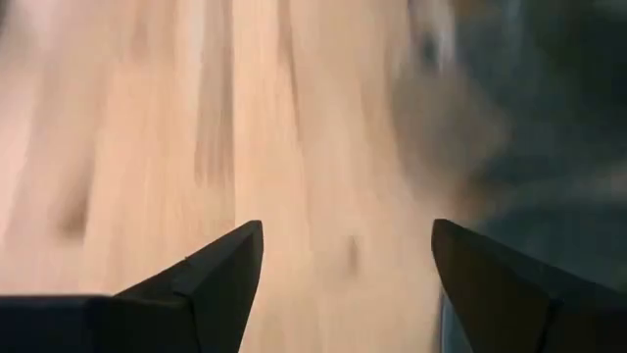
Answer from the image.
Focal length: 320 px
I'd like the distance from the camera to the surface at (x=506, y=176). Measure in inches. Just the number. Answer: 8.6
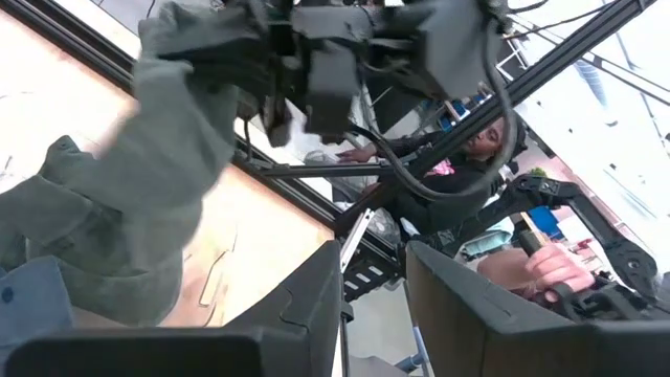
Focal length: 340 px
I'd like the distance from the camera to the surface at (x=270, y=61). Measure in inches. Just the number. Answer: 9.6
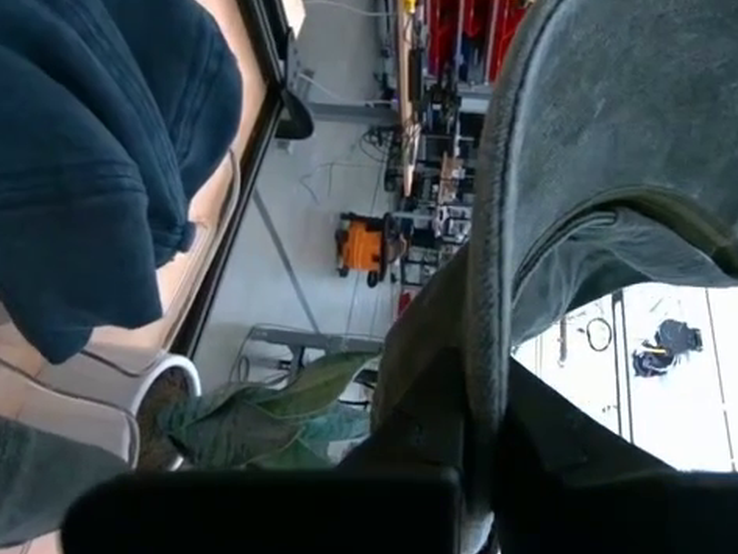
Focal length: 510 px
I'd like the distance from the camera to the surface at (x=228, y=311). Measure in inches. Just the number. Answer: 101.5
